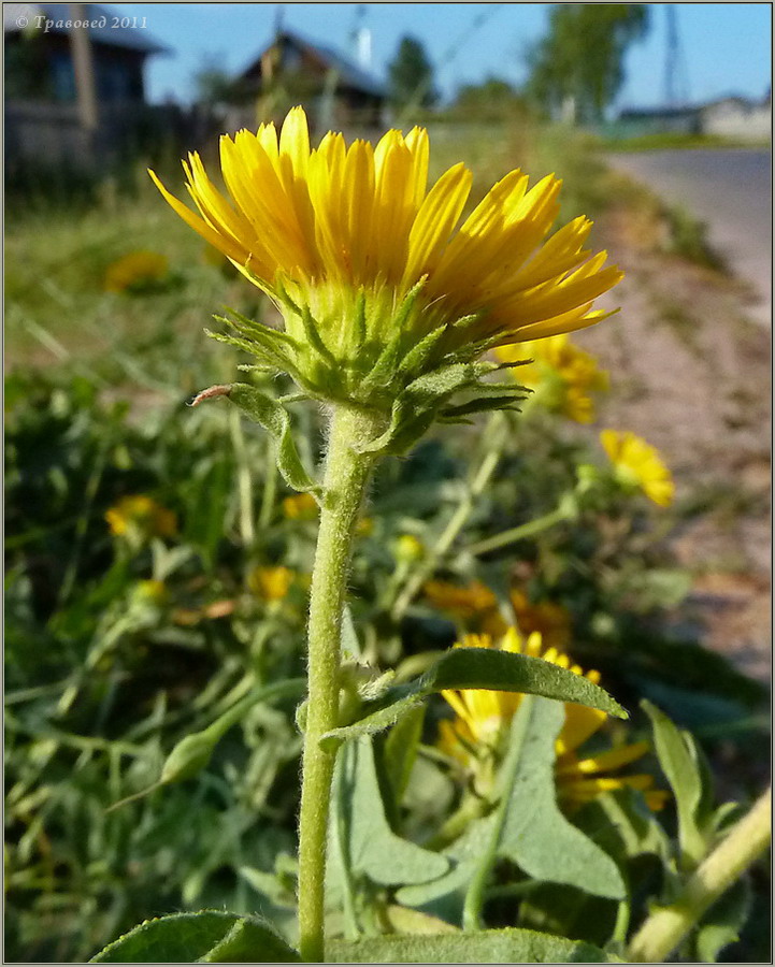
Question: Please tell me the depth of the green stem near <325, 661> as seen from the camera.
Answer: Around 18.1 centimeters.

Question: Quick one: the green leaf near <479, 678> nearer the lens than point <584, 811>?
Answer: yes

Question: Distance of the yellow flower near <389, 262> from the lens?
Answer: Approximately 18.0 centimeters.

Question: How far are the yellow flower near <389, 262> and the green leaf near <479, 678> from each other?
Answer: approx 5.8 centimeters

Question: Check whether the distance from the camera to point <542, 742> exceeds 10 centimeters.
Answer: yes

